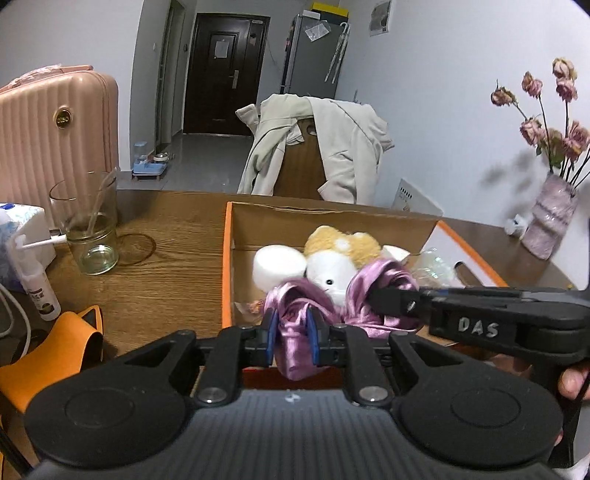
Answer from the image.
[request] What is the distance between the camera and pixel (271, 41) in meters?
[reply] 3.435 meters
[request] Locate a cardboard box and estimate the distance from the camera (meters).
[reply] (229, 259), 0.234 meters
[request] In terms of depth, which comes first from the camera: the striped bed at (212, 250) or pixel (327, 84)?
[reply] not in view
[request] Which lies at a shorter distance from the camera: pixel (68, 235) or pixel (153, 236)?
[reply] pixel (68, 235)
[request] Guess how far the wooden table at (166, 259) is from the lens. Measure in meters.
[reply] 0.324 meters
